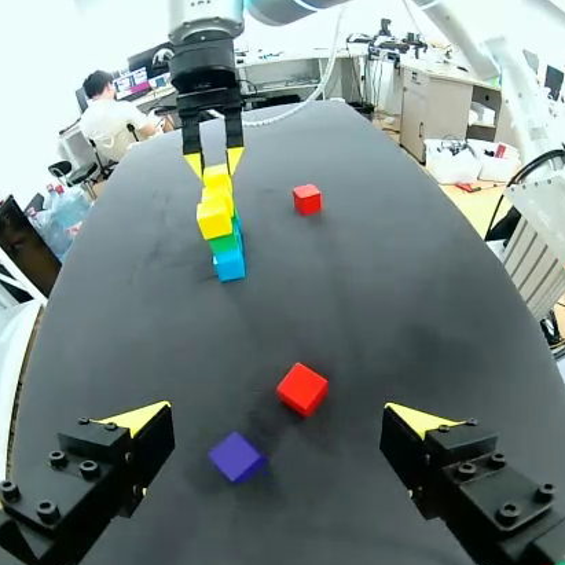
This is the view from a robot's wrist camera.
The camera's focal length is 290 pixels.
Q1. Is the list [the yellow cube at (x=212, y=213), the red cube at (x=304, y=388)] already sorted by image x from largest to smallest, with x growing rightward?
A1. no

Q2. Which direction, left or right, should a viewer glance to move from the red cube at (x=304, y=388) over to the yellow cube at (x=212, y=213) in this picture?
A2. left

